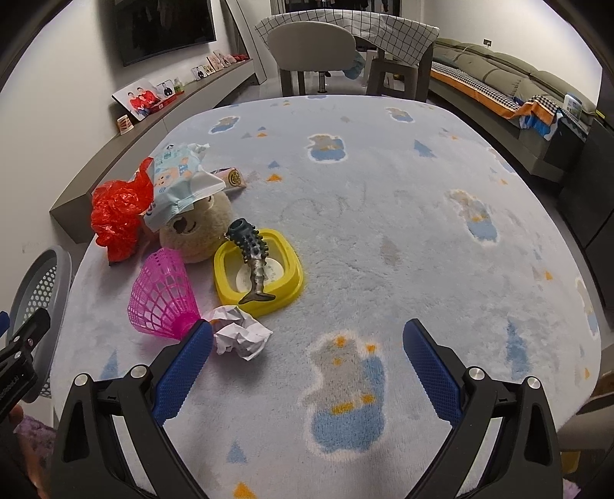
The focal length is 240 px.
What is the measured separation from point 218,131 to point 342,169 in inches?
10.75

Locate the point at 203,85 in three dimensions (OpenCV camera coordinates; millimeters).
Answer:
(-664, -1123, 1077)

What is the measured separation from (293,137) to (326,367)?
322mm

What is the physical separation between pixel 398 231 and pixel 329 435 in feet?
0.588

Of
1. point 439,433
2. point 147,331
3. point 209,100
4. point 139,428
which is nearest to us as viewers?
point 139,428

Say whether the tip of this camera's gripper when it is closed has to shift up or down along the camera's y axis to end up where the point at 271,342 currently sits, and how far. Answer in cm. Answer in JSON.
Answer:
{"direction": "down", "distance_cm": 2.0}

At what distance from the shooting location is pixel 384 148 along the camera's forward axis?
0.983 ft

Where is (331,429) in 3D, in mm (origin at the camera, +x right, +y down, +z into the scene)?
(15, 105, 121)

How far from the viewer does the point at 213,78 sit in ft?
3.953

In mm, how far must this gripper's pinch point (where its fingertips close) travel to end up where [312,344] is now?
33

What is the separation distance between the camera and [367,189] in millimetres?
245

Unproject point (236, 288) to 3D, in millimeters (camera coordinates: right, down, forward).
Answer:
(-54, 19, 170)

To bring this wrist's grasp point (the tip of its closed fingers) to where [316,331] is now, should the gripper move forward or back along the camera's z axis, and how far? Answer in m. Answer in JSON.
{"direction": "forward", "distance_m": 0.032}

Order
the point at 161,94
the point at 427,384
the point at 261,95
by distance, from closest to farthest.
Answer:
the point at 427,384 < the point at 161,94 < the point at 261,95

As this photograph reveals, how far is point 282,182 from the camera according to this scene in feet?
0.850

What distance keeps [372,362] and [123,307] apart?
22.6 centimetres

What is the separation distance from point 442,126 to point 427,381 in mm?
490

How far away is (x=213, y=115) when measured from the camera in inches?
17.41

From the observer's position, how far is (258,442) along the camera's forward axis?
11.6 centimetres

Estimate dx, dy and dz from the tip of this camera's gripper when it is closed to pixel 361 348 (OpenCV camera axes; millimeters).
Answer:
(35, 23, 22)

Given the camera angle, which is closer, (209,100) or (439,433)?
(439,433)

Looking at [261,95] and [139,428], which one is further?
[261,95]

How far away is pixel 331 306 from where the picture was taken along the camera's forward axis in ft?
0.561

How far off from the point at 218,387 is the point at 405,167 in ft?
1.017

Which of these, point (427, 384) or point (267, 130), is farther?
point (267, 130)

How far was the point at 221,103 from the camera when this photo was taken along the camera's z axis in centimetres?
165.7

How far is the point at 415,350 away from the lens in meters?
0.095
